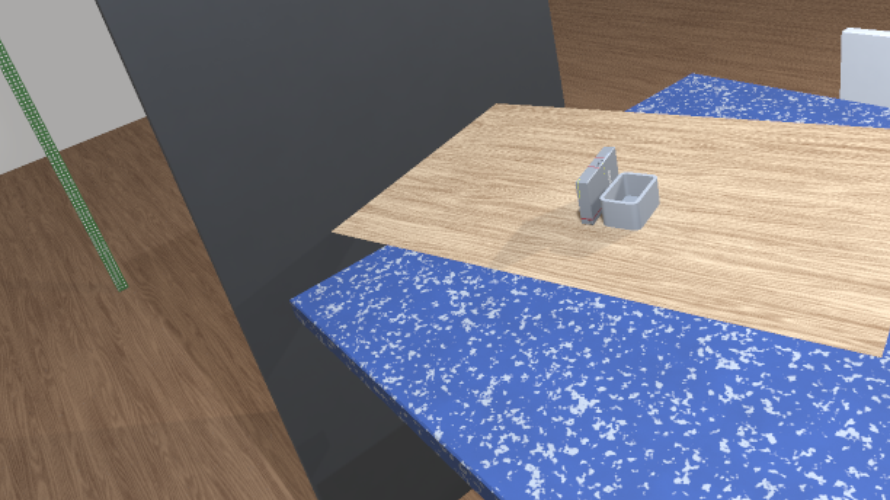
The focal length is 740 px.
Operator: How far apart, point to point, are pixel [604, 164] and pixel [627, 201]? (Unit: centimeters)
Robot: ~6 cm
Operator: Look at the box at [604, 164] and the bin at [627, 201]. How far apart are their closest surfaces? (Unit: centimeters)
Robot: ~1 cm
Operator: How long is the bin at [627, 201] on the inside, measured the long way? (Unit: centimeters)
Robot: ~6 cm
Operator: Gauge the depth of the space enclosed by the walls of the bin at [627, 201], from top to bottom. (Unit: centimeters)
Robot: ~3 cm
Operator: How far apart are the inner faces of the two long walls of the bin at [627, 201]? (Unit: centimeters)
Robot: ~4 cm
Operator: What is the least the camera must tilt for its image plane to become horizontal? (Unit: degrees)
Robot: ~58 degrees
